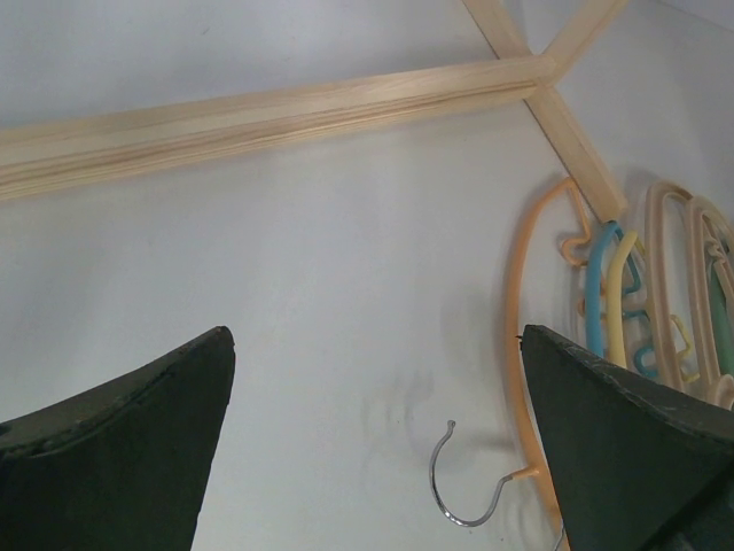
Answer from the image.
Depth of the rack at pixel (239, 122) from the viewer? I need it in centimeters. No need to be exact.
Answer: The depth is 30 cm.
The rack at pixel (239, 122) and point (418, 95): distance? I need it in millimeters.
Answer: It comes to 138 mm.
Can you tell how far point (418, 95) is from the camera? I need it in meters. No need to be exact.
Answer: About 0.36 m.
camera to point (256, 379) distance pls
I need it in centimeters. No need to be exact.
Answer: Roughly 28 cm from the viewpoint.
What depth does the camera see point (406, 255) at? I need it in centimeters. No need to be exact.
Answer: Roughly 34 cm.
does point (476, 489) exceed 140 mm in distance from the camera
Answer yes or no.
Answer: yes
